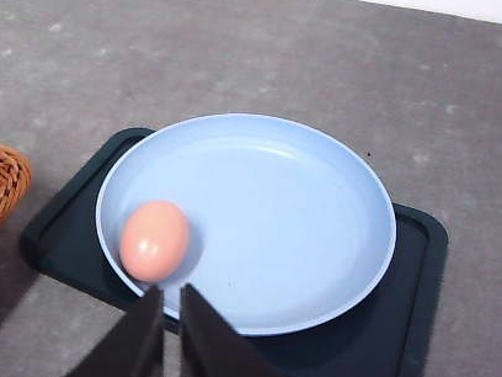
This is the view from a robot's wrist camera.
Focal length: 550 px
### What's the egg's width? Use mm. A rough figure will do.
41

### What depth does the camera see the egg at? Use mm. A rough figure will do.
344

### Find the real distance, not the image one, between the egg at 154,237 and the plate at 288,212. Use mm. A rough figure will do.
112

